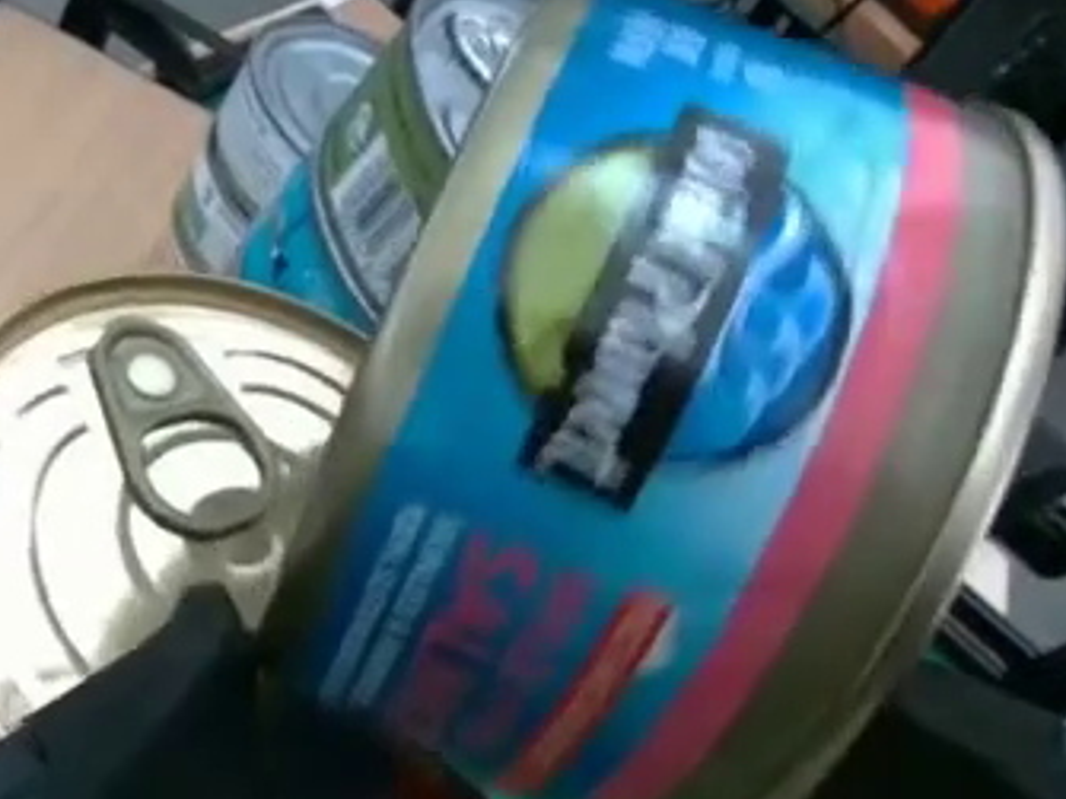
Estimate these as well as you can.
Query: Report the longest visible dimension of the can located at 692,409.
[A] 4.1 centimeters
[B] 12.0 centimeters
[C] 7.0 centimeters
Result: [C] 7.0 centimeters
